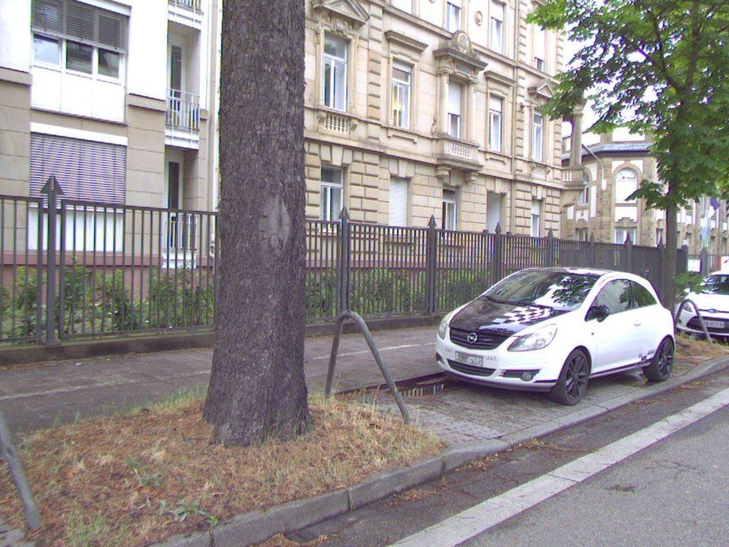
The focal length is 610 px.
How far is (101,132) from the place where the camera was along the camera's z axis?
1344 cm

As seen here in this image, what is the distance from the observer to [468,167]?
23.5 metres

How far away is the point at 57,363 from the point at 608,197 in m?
36.4

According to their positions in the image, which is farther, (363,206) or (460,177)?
(460,177)

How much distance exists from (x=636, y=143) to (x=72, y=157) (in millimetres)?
33862

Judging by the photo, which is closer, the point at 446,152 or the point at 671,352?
the point at 671,352

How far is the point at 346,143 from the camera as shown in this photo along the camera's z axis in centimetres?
1875

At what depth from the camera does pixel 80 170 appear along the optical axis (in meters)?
13.2

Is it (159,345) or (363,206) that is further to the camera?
(363,206)

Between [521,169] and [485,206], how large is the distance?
291 centimetres

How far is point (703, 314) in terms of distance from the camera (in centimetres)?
1314

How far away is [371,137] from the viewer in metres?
19.6

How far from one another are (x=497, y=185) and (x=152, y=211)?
19.1 meters

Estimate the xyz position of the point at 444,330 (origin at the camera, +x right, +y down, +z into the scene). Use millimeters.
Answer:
(940, 659, 7364)

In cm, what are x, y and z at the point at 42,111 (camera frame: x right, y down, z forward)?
(-686, -331, 1246)

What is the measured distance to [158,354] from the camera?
7.99 meters

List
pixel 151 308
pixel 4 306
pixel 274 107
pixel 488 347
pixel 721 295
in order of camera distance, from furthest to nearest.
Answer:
1. pixel 721 295
2. pixel 151 308
3. pixel 4 306
4. pixel 488 347
5. pixel 274 107

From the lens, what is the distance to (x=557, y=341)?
667cm

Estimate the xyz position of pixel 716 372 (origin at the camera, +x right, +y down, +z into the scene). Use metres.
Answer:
(5.16, 1.40, 9.38)

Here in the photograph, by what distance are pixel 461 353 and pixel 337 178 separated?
13156mm

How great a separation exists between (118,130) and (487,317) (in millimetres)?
10396

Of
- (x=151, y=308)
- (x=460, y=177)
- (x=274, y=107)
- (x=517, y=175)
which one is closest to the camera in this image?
(x=274, y=107)

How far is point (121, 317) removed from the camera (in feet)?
27.5
